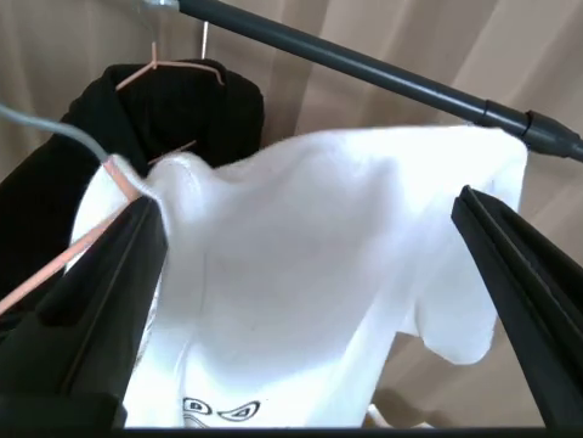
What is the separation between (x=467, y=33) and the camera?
1.756ft

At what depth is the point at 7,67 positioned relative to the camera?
679 millimetres

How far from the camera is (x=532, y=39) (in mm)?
523

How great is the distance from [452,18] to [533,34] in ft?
0.35

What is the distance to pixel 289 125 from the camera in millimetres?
723

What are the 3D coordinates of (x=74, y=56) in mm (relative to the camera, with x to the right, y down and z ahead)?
(-366, -273, 649)

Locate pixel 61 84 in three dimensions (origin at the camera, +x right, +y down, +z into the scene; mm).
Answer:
(-415, -242, 693)

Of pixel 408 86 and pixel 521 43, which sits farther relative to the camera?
pixel 521 43

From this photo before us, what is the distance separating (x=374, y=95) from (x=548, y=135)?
328 mm

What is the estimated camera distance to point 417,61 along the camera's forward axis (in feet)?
1.90

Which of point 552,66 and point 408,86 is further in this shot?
point 552,66

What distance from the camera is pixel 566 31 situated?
20.01 inches

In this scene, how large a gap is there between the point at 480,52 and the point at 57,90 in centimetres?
70.8

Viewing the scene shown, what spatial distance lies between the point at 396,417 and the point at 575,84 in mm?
1007

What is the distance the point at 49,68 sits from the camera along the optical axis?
671mm

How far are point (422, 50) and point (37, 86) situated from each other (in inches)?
26.30

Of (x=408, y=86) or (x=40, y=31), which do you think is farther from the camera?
(x=40, y=31)

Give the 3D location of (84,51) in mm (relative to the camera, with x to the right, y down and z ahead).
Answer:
(-344, -277, 640)

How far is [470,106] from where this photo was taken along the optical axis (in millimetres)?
359

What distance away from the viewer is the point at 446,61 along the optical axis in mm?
567

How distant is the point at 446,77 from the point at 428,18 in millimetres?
89
